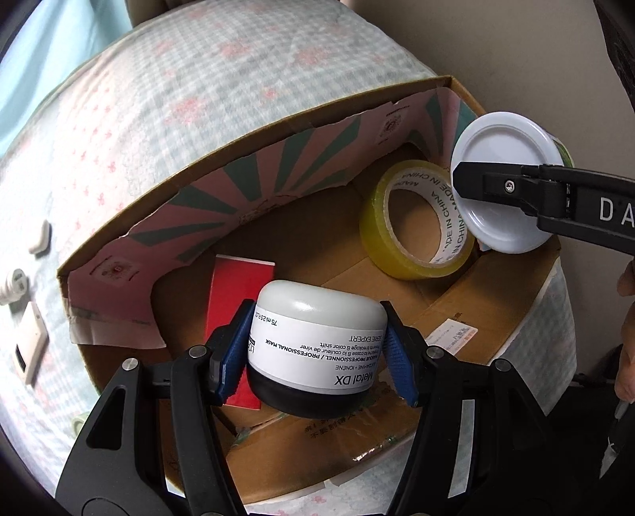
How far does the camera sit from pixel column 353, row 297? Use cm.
8.2 cm
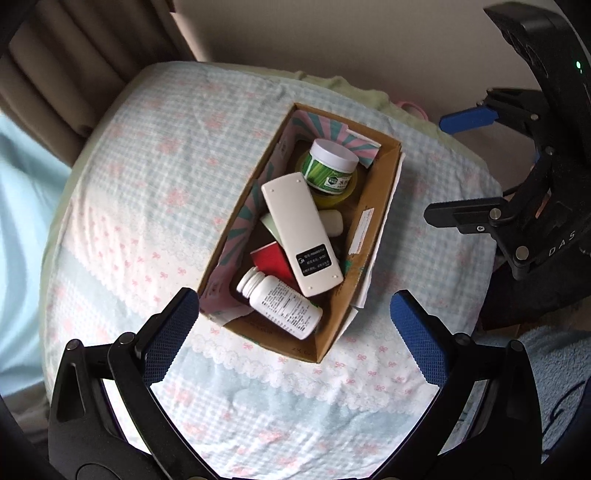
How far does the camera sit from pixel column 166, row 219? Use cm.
36.3 cm
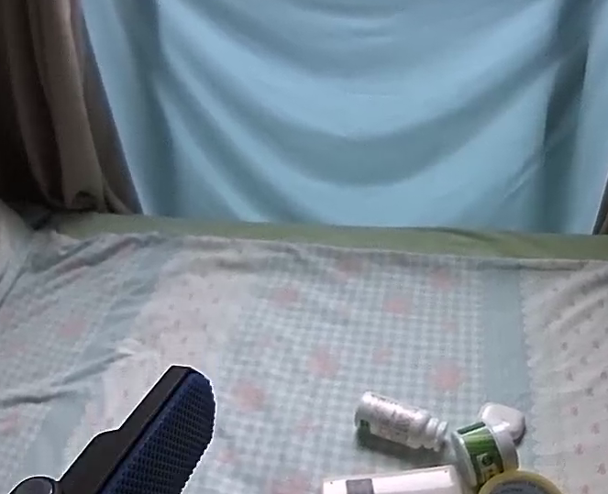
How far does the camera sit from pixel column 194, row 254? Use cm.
101.1 cm
